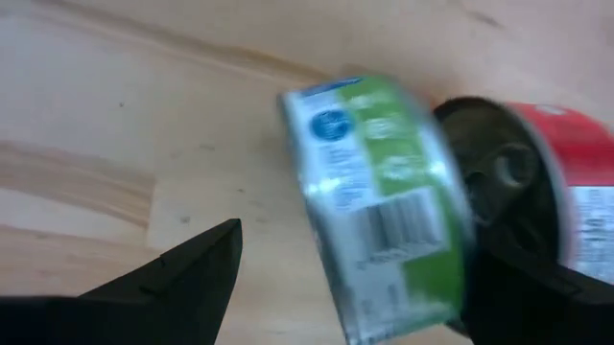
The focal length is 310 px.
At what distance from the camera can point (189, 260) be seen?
0.073m

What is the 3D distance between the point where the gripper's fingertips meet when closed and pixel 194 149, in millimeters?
71

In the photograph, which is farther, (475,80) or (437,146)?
(475,80)

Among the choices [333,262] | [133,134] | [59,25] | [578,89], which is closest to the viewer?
[333,262]

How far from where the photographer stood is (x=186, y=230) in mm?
153

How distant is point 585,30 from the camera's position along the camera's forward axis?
135 millimetres

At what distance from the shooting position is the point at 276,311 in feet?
0.629

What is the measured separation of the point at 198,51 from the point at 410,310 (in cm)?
11.1

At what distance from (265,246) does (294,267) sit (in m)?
0.023

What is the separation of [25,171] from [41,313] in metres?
0.127

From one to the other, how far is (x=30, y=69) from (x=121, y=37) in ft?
0.113

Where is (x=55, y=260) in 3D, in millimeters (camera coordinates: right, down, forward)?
(-124, 41, 149)

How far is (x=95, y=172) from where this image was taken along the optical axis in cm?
13.1

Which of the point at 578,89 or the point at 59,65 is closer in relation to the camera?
the point at 59,65

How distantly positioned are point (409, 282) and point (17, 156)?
15.3cm

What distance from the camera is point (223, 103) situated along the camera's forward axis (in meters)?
0.126

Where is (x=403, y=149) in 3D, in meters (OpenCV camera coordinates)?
(0.022, -0.006, 0.074)

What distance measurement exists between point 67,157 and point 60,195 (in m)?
0.020

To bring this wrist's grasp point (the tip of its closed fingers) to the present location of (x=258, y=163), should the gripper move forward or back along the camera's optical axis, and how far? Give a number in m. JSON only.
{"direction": "forward", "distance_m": 0.032}

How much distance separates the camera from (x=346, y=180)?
7.3 centimetres

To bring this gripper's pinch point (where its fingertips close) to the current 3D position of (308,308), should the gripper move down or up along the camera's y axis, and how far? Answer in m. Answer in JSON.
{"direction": "down", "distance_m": 0.064}

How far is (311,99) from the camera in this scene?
0.272 feet

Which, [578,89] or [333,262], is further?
[578,89]

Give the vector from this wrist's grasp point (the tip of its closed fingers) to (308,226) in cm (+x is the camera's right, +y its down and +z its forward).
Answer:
(-1.1, 0.8, 5.4)

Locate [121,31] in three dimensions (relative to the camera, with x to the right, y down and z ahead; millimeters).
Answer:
(-66, -51, 108)

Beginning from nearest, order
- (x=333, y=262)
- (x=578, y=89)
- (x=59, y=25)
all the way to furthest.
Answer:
(x=333, y=262) < (x=59, y=25) < (x=578, y=89)

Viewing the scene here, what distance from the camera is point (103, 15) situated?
4.15 inches
